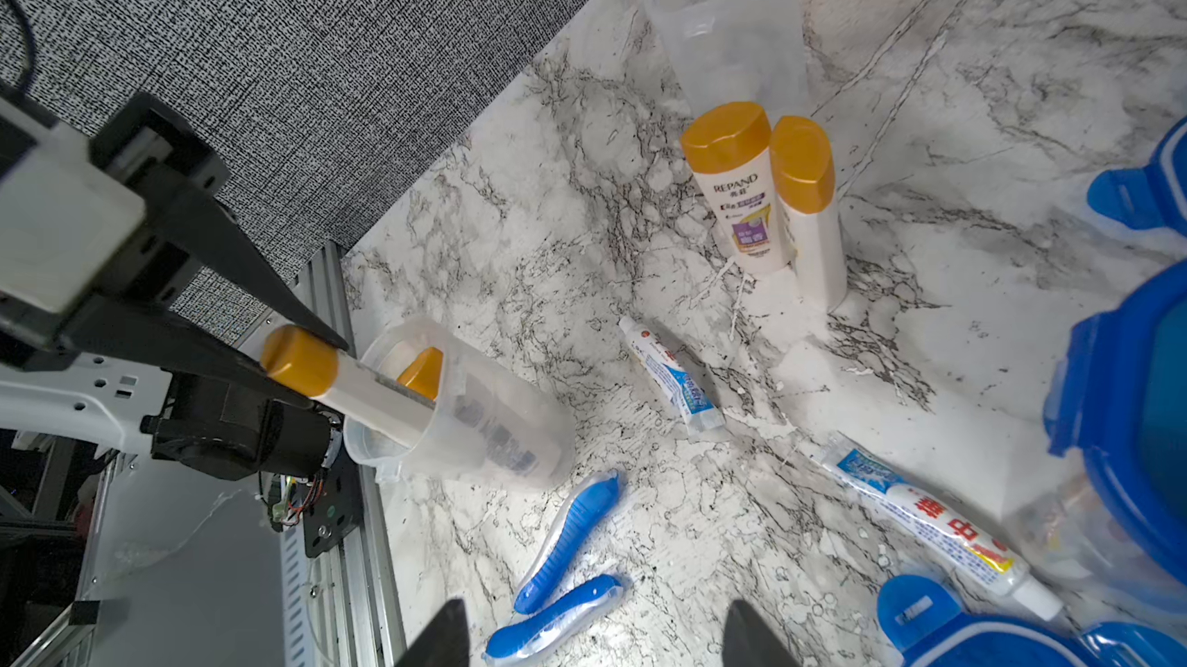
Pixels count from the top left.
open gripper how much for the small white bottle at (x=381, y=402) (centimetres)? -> 2.3 cm.
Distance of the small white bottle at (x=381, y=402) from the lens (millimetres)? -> 228 mm.
